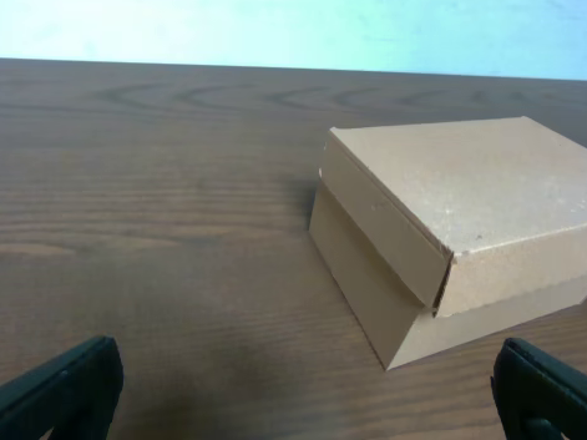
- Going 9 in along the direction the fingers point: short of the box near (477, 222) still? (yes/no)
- no
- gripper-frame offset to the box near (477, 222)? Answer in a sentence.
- The TCP reaches the box near (477, 222) after a tool-frame translation of 89 mm right, 21 mm down and 113 mm forward.
